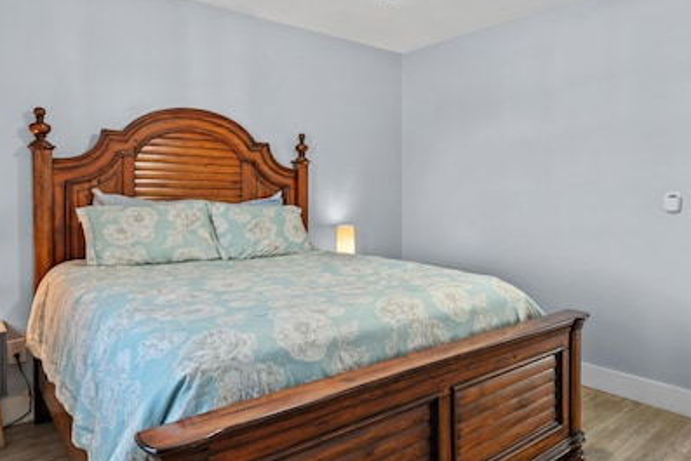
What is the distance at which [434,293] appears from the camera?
2069 mm

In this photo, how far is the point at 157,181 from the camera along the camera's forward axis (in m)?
3.57

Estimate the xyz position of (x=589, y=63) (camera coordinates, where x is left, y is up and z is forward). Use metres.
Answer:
(-1.56, 1.07, 3.28)

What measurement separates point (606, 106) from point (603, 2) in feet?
2.16

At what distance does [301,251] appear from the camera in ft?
11.8

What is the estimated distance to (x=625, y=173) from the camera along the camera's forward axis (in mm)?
3124

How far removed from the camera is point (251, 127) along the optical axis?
401 centimetres

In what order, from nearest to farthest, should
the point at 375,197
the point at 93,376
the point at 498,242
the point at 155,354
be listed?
1. the point at 155,354
2. the point at 93,376
3. the point at 498,242
4. the point at 375,197

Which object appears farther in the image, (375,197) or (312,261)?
(375,197)

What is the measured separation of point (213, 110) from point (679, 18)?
9.77 feet

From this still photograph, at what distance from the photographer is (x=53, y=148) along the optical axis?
3.20 meters

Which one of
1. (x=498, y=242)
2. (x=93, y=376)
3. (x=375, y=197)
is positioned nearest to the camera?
(x=93, y=376)

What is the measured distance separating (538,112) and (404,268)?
1713 mm

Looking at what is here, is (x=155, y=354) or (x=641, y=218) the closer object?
(x=155, y=354)

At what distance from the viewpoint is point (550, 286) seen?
3616 millimetres

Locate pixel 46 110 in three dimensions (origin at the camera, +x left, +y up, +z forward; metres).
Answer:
(1.67, 0.69, 3.22)

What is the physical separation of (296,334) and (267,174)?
2527 mm

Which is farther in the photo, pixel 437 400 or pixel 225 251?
pixel 225 251

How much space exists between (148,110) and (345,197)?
1651mm

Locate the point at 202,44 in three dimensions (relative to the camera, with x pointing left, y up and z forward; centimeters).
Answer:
(96, 127, 374)

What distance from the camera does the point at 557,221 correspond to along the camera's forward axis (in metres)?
3.54

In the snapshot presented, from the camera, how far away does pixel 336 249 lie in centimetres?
434

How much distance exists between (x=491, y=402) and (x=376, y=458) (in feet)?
1.73
